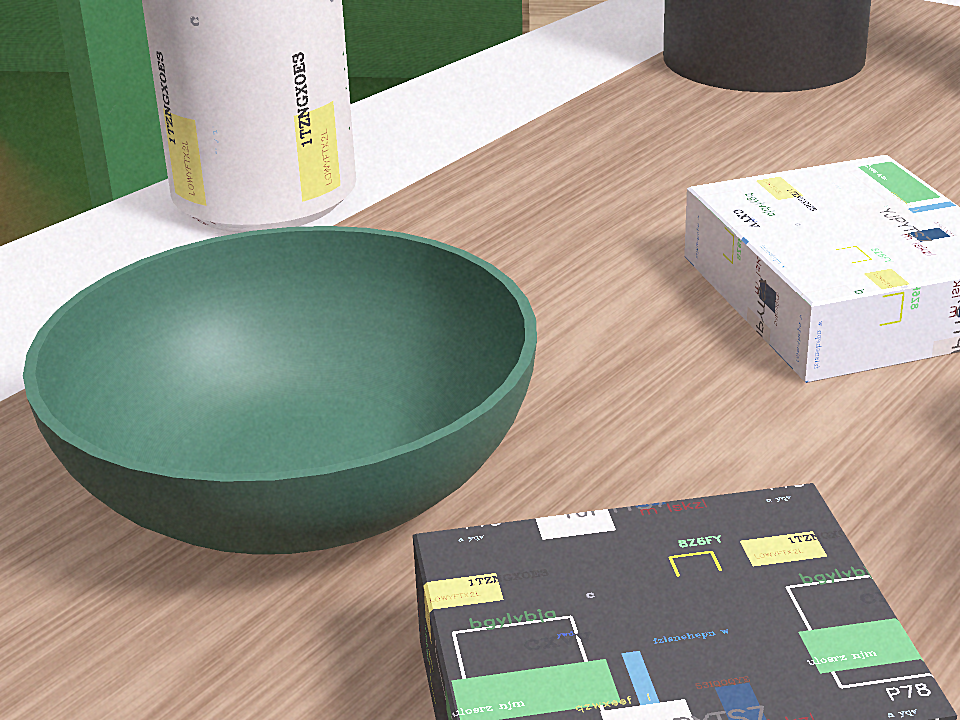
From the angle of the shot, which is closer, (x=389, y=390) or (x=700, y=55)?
(x=389, y=390)

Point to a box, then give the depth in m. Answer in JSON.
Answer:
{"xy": [834, 263], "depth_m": 0.456}

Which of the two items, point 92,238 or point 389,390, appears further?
point 92,238

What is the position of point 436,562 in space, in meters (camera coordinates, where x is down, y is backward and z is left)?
(0.043, -0.331, 0.009)

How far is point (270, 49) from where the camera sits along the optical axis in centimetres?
51.2

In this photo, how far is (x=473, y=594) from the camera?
0.32 m

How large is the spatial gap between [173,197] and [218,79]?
2.33 inches

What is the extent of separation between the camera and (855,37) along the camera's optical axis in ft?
2.14

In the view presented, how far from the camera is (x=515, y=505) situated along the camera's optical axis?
402mm

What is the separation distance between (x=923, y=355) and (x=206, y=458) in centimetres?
20.9

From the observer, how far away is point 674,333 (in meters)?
0.48

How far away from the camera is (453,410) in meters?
0.42

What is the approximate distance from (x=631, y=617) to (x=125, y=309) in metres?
0.19

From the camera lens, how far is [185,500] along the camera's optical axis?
1.131ft

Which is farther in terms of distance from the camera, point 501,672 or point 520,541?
point 520,541

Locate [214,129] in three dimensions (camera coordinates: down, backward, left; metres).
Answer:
(-0.078, -0.525, 0.090)

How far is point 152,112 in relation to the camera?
71.44 inches

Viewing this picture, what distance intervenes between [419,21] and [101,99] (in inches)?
64.22
